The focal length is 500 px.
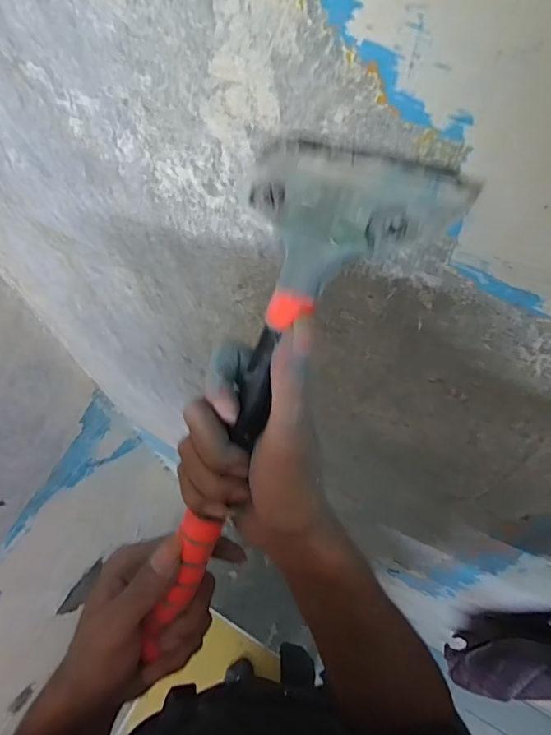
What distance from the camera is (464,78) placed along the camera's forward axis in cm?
17.7

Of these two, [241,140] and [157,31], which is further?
[241,140]

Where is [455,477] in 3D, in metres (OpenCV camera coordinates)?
(0.167, 0.102, 0.466)

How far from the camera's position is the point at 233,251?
356 mm

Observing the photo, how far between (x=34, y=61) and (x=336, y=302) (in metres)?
0.234

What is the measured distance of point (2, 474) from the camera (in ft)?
3.027

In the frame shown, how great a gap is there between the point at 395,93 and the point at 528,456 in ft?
0.915

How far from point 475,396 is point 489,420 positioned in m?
0.029

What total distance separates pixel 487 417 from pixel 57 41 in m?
0.353

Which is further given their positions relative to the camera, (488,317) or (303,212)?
(488,317)

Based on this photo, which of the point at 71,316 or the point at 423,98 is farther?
the point at 71,316

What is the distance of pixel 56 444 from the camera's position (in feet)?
3.367

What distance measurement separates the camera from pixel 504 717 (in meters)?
1.672

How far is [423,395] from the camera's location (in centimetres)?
37.8

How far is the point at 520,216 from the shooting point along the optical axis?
209 mm

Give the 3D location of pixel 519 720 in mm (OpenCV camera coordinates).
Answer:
(815, 1181, 1674)

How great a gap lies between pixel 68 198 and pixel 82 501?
3.305ft

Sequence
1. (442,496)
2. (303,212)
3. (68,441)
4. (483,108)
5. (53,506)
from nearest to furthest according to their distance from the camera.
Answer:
(483,108), (303,212), (442,496), (68,441), (53,506)

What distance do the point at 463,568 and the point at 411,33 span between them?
2.368 ft

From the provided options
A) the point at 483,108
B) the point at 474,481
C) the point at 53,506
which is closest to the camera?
the point at 483,108

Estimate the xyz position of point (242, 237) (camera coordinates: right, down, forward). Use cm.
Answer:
(-2.2, -8.7, 33.3)

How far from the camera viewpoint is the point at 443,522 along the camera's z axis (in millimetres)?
587

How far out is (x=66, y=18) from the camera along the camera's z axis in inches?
10.08
